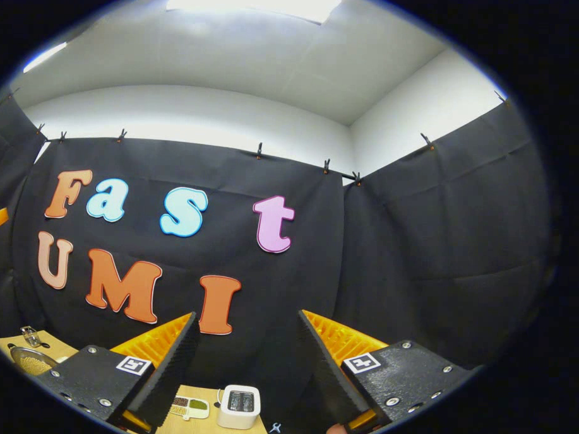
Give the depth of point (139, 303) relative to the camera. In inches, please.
23.2 in.
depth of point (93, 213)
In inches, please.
23.0 in.
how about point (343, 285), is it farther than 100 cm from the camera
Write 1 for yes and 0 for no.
0
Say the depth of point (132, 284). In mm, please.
598 mm.
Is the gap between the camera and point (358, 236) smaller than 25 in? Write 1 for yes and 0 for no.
0
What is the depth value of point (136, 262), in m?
0.631 m.
